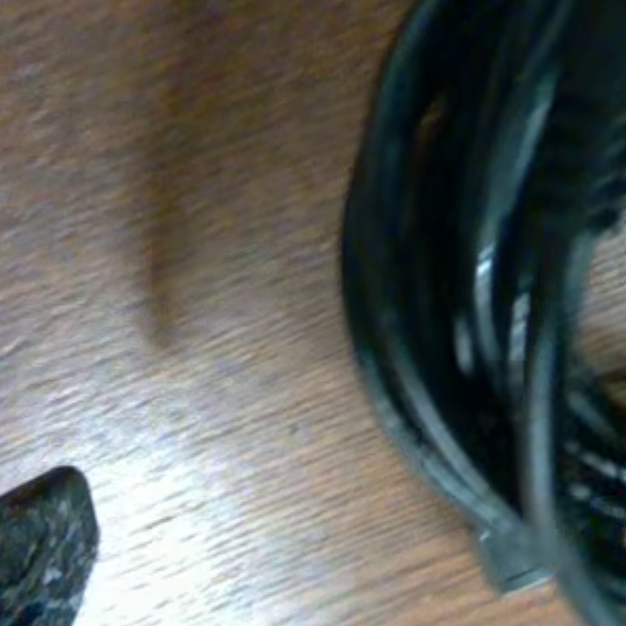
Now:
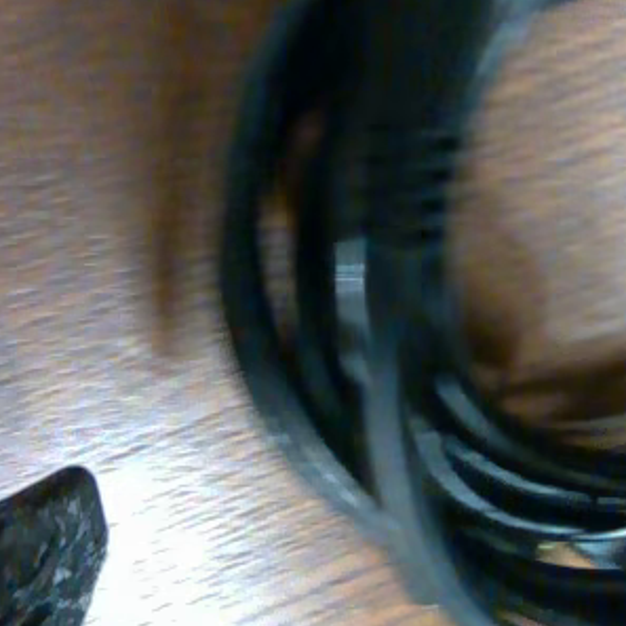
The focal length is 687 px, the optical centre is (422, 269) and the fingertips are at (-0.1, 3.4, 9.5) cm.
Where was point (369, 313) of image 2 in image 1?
[492, 295]
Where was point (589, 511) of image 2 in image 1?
out of view
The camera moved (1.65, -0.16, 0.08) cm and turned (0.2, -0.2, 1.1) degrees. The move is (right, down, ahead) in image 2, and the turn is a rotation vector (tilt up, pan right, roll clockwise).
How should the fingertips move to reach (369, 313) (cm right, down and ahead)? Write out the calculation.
In image 1: (492, 295)
Lens distortion: small
Without the rotation = (492, 295) rotated by (-0.2, 0.2, -1.1) degrees = (495, 296)
Parallax in x = 495 - 369 = 126 px
Pixels from centre = 495 - 422 = 73 px
Depth = (focal length * move right - pixels from centre * move ahead) / parallax = (687 * 1.65 - 73 * 0.08) / 126 = (1133.55 - 5.84) / 126 = 1127.71 / 126 = 9.0 cm
Right of the camera = (x - centre x) * depth / focal length = (369 - 422) * 9.0 / 687 = -0.7 cm
Down from the camera = (y - centre y) * depth / focal length = (313 - 269) * 9.0 / 687 = 0.6 cm
From the fingertips = (right, down, depth) - fingertips = (-0.7, 0.6, 9.0) - (-0.1, 3.4, 9.5) = (-0.6, -2.8, -0.5) cm
Would the fingertips close on that exact spot? no
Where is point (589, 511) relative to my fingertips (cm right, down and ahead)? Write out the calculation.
In image 1: out of view, so can't triangulate
Estimated depth ~ 11.8 cm
Right of the camera = (x - centre x) * depth / focal length = (589 - 422) * 11.8 / 687 = 2.9 cm
Down from the camera = (y - centre y) * depth / focal length = (511 - 269) * 11.8 / 687 = 4.2 cm
From the fingertips = (right, down, depth) - fingertips = (2.9, 4.2, 11.8) - (-0.1, 3.4, 9.5) = (3.0, 0.8, 2.3) cm
Would the fingertips close on that exact spot? no
